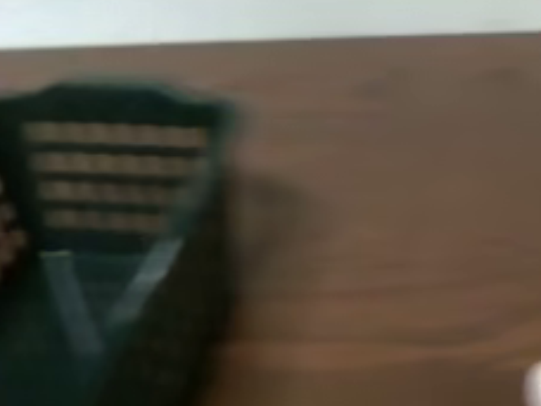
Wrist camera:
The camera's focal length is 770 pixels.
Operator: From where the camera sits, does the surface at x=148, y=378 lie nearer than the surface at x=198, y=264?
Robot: Yes
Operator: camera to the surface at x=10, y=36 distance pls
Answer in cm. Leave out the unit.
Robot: 62.3
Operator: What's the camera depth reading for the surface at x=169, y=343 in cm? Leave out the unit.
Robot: 27.2
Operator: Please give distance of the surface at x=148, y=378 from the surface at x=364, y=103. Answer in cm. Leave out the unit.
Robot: 29.7
